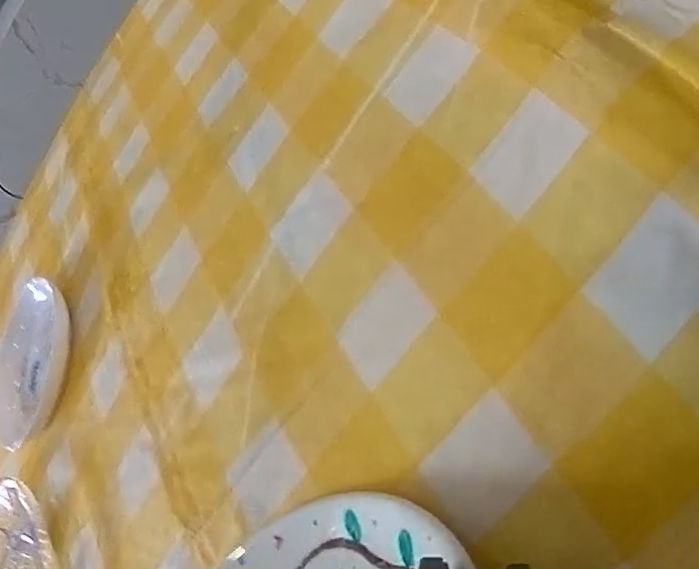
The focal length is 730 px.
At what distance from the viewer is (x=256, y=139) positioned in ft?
0.98

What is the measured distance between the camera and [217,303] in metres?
0.28

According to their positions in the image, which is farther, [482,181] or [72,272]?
[72,272]

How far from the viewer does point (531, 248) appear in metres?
0.19

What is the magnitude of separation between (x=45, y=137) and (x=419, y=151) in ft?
5.30

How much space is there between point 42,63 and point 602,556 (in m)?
1.67

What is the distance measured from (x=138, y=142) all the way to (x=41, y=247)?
0.13 meters

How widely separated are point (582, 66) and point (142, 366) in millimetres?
215

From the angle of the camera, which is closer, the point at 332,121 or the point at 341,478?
the point at 341,478

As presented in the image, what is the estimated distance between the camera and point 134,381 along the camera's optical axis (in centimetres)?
31.6

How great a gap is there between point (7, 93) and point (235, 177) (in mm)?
1482

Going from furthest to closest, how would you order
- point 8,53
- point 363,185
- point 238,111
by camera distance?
point 8,53, point 238,111, point 363,185

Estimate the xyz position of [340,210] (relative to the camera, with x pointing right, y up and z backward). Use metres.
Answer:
(-0.003, 0.024, -0.247)

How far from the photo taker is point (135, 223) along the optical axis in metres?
0.36

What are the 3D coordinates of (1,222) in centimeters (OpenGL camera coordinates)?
(-85.7, 17.7, -169.9)

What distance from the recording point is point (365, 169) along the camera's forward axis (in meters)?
0.24

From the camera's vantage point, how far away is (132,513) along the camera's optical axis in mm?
292

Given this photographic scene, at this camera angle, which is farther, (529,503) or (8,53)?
(8,53)

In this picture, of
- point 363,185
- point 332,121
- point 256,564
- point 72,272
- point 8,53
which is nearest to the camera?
point 256,564

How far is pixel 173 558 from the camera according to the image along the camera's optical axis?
263 millimetres

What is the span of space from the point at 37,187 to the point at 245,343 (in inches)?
12.76

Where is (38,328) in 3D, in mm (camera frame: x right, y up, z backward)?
(-183, -20, -412)

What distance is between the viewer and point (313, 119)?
0.904ft
